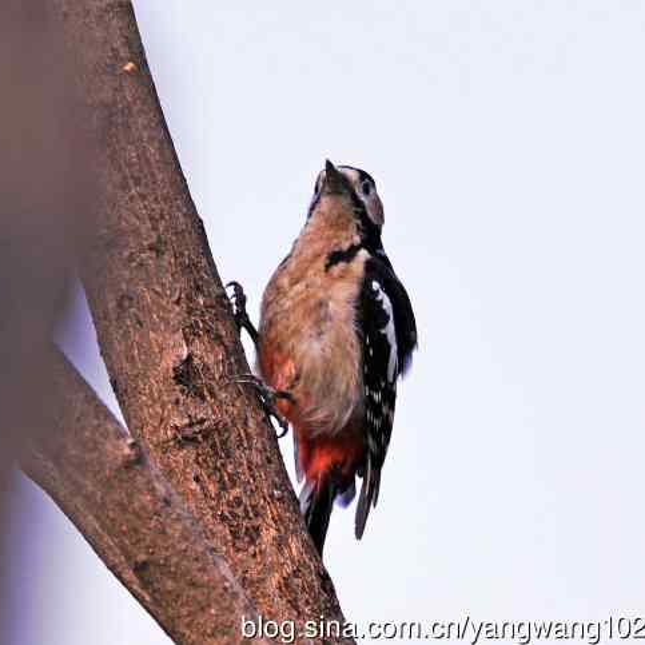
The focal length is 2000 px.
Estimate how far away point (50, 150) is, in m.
0.529
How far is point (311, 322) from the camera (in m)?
1.028
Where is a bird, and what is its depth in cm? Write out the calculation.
Position in the image: (334, 347)
Edge pixels: (321, 556), (337, 166)
Size in the image = √((337 - 321)² + (556 - 166)²) = 390 px
Physical size ≈ 20.5 cm
Distance = focal length · physical size / size in the image = 2000 · 20.5 / 390 = 105.1 cm
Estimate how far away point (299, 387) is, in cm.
102.6
